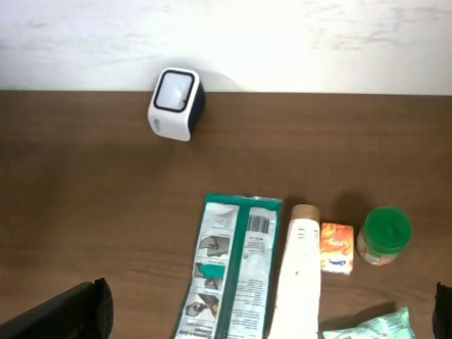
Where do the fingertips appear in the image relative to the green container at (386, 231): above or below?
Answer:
below
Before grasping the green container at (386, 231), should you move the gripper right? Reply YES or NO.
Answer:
YES
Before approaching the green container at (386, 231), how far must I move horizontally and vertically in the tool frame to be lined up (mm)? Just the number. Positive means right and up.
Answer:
(172, -188)
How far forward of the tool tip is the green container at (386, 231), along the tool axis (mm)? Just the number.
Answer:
330
